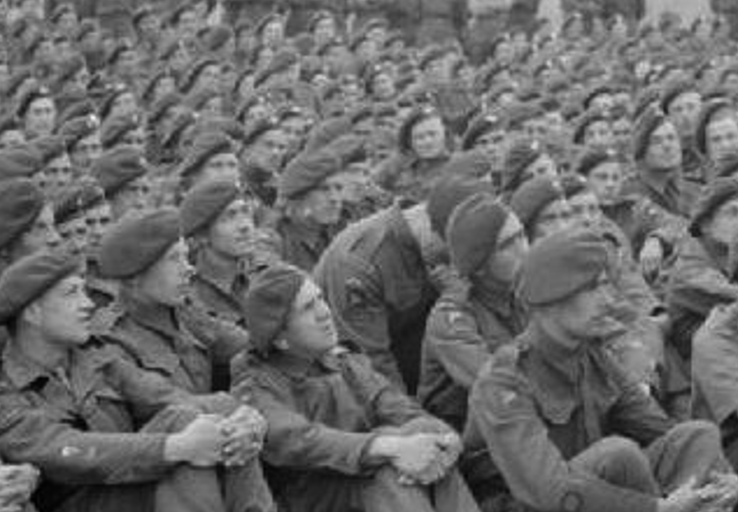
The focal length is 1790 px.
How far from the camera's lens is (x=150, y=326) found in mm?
6427

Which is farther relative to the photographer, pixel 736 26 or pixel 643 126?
pixel 736 26

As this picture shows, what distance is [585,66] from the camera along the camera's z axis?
1980cm

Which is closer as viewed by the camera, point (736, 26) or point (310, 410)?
point (310, 410)

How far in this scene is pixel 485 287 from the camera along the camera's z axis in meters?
7.03

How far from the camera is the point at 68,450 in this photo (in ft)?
18.4

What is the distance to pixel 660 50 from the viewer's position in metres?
22.3

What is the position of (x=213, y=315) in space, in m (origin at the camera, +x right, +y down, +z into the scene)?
(-0.61, 0.23, 7.24)

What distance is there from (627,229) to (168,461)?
4754mm

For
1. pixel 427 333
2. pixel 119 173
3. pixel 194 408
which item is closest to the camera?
pixel 194 408

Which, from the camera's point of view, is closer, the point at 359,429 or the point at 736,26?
the point at 359,429

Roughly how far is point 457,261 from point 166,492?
1.76m

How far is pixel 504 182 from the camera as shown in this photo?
379 inches

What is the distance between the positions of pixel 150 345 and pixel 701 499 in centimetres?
202

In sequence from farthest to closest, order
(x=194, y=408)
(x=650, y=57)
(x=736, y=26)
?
(x=736, y=26) → (x=650, y=57) → (x=194, y=408)

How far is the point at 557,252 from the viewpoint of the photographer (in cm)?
574

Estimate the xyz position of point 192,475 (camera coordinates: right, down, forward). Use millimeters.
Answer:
(-528, 663, 5581)

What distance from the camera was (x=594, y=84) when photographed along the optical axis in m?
16.2

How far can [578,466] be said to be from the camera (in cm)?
555

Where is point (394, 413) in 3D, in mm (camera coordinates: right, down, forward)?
(90, 533, 6170)

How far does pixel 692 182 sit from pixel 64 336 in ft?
22.4

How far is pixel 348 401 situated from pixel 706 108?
596cm

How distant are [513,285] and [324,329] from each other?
1089mm
